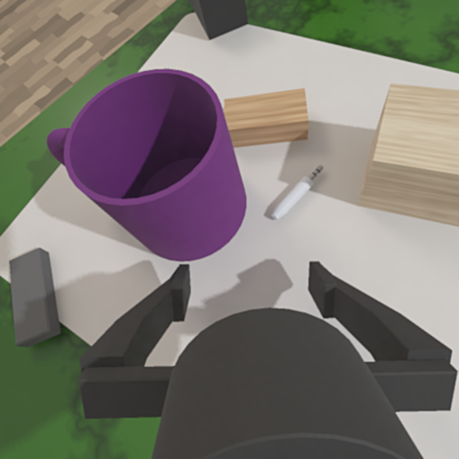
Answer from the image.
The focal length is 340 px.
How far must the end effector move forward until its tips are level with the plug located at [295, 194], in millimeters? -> 44 millimeters
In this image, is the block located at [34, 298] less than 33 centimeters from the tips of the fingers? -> Yes
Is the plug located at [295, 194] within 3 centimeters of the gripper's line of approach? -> No
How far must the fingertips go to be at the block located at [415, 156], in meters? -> 0.101 meters
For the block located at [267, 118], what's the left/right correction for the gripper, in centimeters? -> Right 1.5 centimeters
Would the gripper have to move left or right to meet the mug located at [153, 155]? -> Left
